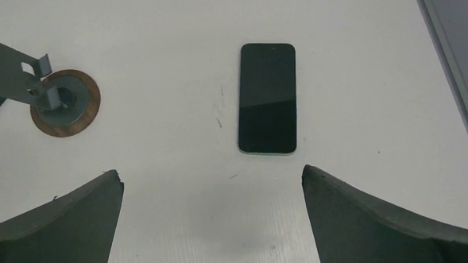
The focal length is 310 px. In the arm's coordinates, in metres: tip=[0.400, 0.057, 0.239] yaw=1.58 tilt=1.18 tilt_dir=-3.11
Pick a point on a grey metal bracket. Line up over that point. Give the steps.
Grey metal bracket: pixel (0, 66)
Spot straight below the gripper: (226, 208)
Error right in the image ≈ -0.218 m
Error up in the image ≈ 0.130 m
Image right, in the arm's axes = (cos(yaw), sin(yaw)) = (cos(1.58), sin(1.58)) = (-0.009, 1.000)
Image up, in the arm's axes = (-sin(yaw), cos(yaw)) = (-1.000, -0.009)
Move = error right × image right + error up × image up = -0.218 × (-0.009, 1.000) + 0.130 × (-1.000, -0.009) = (-0.128, -0.219) m
New position = tip + move = (0.400, 0.057) + (-0.128, -0.219) = (0.272, -0.162) m
Distance to move = √((-0.128)² + (-0.219)²) = 0.254 m
Lined up already (within 0.02 m)? 0.254 ≥ 0.02, so no
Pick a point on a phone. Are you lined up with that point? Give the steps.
Phone: pixel (268, 98)
Spot straight below the gripper: (226, 208)
Error right in the image ≈ 0.053 m
Error up in the image ≈ 0.135 m
Image right, in the arm's axes = (cos(yaw), sin(yaw)) = (cos(1.58), sin(1.58)) = (-0.009, 1.000)
Image up, in the arm's axes = (-sin(yaw), cos(yaw)) = (-1.000, -0.009)
Move = error right × image right + error up × image up = 0.053 × (-0.009, 1.000) + 0.135 × (-1.000, -0.009) = (-0.135, 0.052) m
New position = tip + move = (0.400, 0.057) + (-0.135, 0.052) = (0.265, 0.109) m
Distance to move = √((-0.135)² + 0.052²) = 0.145 m
Lined up (within 0.02 m)? 0.145 ≥ 0.02, so no
